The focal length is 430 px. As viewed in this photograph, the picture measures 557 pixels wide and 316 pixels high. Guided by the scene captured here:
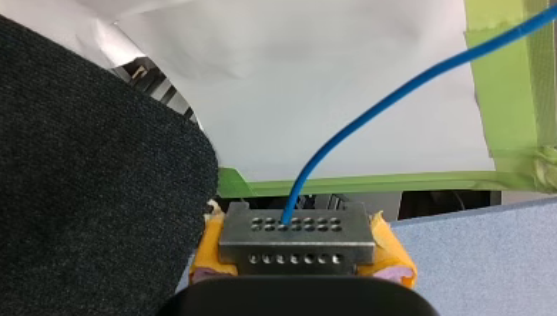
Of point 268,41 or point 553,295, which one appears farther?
point 553,295

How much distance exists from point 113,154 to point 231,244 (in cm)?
29.9

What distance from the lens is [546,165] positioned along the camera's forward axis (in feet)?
0.975

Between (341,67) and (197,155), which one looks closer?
(341,67)

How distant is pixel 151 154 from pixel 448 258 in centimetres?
28.1

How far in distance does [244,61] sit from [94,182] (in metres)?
0.162

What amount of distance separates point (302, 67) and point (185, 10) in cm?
9.8

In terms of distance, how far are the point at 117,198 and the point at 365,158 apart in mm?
214

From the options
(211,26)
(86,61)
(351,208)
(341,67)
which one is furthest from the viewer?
(86,61)

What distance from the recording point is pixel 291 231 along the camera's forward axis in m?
0.119

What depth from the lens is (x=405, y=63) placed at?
10.77 inches

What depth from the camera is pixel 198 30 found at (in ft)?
1.098

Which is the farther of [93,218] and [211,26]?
[93,218]

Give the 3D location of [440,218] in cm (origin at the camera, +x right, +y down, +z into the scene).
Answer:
(13.2, 4.9, 34.6)

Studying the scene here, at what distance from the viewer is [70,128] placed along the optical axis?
1.214ft

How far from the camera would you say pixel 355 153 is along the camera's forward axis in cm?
36.0

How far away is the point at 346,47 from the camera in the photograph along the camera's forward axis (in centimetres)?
28.1

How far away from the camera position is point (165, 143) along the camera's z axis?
0.409m

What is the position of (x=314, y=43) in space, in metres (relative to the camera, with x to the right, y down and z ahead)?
(0.024, -0.077, 0.290)

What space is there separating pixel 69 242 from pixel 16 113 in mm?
114

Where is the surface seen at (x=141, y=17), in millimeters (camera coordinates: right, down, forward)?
(-109, -112, 352)

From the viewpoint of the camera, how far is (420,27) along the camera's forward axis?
251 millimetres

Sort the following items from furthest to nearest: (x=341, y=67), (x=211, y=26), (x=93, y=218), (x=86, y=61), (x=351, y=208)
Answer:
(x=86, y=61), (x=93, y=218), (x=211, y=26), (x=341, y=67), (x=351, y=208)
